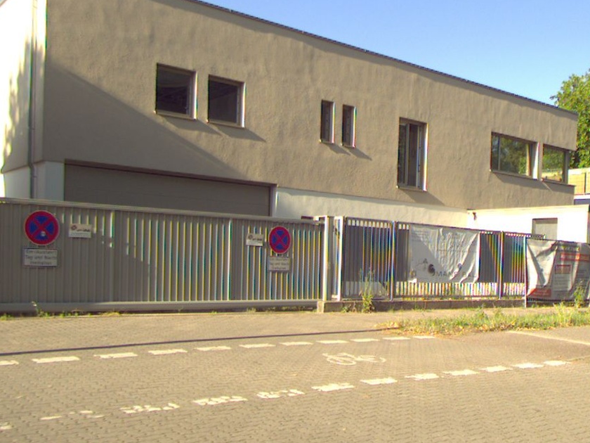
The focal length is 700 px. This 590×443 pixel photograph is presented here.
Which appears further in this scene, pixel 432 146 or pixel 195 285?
pixel 432 146

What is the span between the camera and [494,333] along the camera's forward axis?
39.9 ft

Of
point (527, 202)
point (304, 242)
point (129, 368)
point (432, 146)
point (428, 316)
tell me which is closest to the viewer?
point (129, 368)

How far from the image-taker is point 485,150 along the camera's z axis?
26.2m

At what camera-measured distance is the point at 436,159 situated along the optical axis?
24.6 meters

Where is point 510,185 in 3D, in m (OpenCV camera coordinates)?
(8.50, -1.36, 27.03)

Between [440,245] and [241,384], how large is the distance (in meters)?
11.2

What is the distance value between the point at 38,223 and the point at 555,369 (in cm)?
890

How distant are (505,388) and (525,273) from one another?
42.5 feet

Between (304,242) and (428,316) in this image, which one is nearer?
(428,316)

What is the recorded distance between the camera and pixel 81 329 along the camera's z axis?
35.0 feet

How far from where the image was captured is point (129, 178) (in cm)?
1847

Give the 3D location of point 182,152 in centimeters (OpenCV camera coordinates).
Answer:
(-294, -174, 1902)

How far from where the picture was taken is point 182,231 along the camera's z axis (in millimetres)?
14164

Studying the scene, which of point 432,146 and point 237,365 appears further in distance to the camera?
point 432,146

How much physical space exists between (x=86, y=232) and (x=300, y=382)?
6987 mm

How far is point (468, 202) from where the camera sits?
25.6m

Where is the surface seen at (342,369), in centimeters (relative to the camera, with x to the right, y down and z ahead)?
(58, 171, 823)

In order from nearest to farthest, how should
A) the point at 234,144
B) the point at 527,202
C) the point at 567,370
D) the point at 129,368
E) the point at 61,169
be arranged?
the point at 129,368 → the point at 567,370 → the point at 61,169 → the point at 234,144 → the point at 527,202

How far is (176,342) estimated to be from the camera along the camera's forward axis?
383 inches

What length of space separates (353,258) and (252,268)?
2469 millimetres

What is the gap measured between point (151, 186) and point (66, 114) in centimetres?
271

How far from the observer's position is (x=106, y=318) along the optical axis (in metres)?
11.9
